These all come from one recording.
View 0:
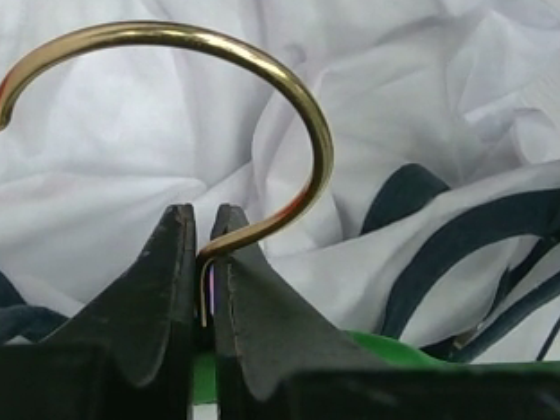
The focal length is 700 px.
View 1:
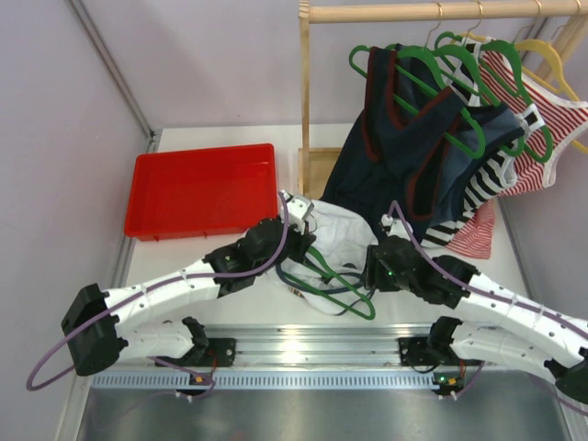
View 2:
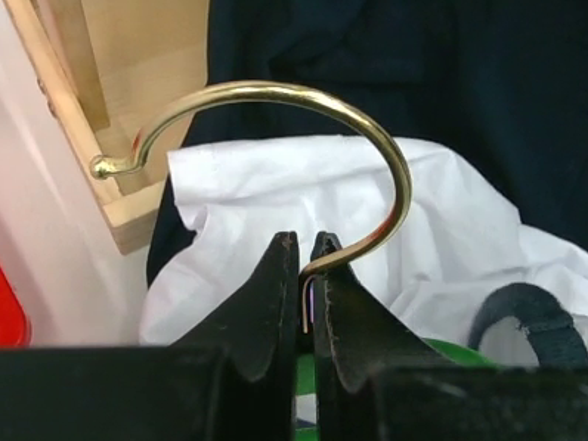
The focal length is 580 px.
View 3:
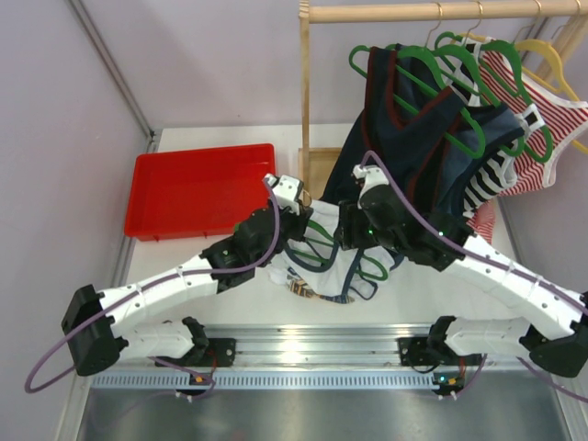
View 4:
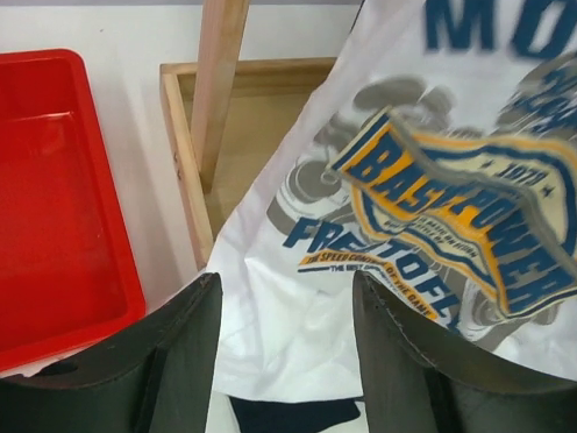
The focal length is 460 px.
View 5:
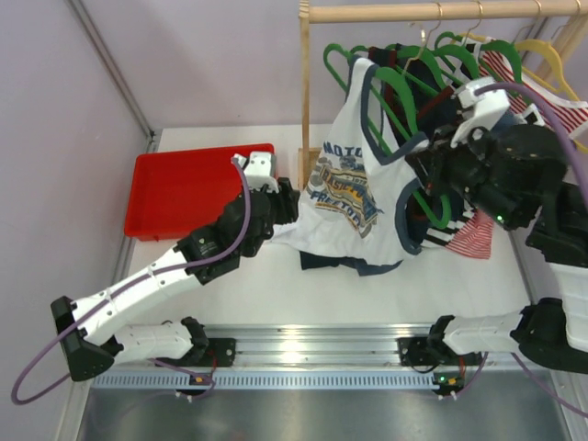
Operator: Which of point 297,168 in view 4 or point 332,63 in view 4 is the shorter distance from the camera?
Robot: Point 297,168 in view 4.
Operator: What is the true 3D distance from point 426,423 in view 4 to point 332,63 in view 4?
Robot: 545 millimetres.
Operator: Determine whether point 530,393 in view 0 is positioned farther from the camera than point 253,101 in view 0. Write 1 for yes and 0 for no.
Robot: 0
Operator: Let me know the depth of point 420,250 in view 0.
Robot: 264 millimetres.
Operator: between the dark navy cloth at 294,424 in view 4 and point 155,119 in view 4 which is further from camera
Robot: Point 155,119 in view 4.
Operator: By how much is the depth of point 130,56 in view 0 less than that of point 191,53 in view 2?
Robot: 191 millimetres.
